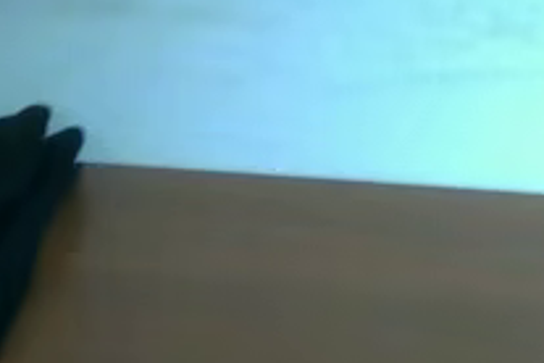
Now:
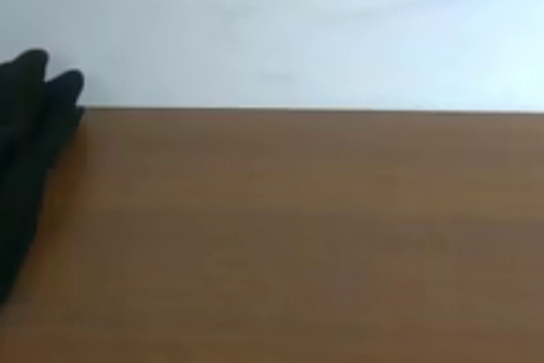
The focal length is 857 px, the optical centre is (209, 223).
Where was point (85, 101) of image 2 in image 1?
[84, 157]
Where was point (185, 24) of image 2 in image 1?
[185, 88]
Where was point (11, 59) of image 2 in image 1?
[14, 113]
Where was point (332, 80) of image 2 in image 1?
[326, 149]
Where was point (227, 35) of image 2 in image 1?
[225, 100]
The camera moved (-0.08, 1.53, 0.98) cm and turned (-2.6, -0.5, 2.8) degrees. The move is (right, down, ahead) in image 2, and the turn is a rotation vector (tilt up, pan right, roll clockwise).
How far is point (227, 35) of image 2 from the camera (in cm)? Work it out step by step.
Same point in image 1: (225, 100)
Lens distortion: small
With the camera's turn undone = (225, 100) rotated by (2.6, 0.5, -2.8) degrees = (226, 59)
Shift in y = 59 - 35 = 24 px
Pixels from centre = 59 - 223 = -164 px
Depth = (focal length × move down - pixels from centre × move ahead) / shift = (857 × 1.53 - (-164) × 0.98) / 24 = (1311.21 - (-160.72)) / 24 = 1471.93 / 24 = 61.3 cm
